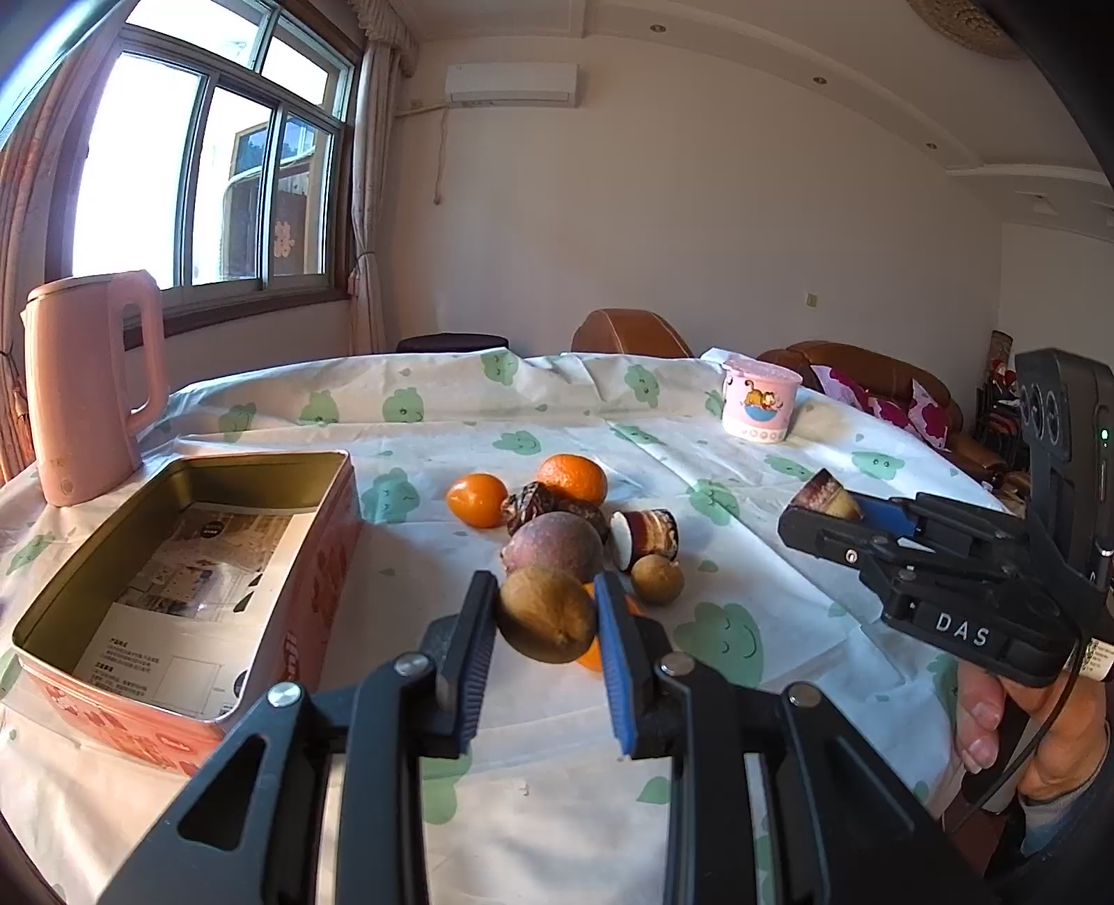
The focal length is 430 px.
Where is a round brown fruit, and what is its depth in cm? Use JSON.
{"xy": [547, 617], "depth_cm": 10.3}
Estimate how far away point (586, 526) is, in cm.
20.1
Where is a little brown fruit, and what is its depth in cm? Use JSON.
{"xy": [656, 580], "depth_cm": 20.2}
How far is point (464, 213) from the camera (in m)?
2.193
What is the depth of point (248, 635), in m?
0.158
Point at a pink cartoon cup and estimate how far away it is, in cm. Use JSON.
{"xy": [759, 404], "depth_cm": 44.6}
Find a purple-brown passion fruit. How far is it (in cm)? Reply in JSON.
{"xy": [552, 547], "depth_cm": 18.5}
